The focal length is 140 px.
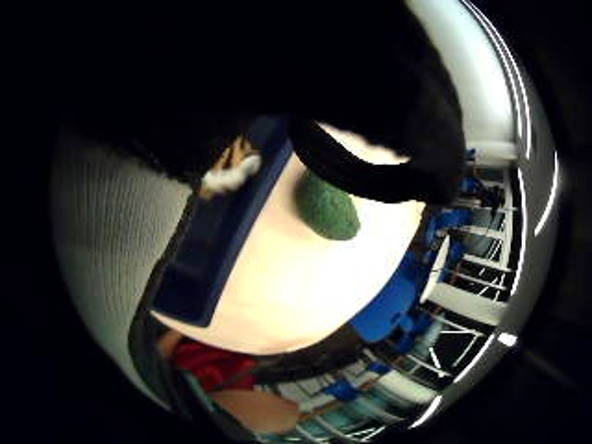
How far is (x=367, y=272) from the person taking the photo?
0.43m

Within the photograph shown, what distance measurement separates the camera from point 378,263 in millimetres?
456

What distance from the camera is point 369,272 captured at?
1.434ft

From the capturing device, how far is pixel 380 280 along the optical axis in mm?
491
